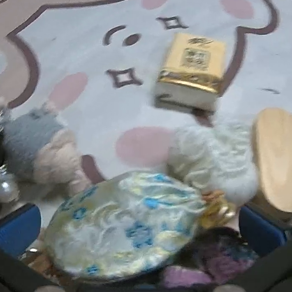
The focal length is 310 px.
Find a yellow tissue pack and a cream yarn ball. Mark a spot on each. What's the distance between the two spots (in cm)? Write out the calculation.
Yellow tissue pack: at (191, 71), depth ≈ 26.8 cm
Cream yarn ball: at (214, 157), depth ≈ 20.7 cm
Difference in the image plane ≈ 7.3 cm
Depth difference = 26.8 − 20.7 = 6.1 cm
Distance = √(difference in the image plane² + depth difference²) = √(7.3² + 6.1²) = 9.5 cm
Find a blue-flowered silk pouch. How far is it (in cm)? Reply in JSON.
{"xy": [123, 228], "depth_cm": 16.7}
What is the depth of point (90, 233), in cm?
16.9
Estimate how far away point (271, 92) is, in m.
0.292
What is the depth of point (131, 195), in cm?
17.9
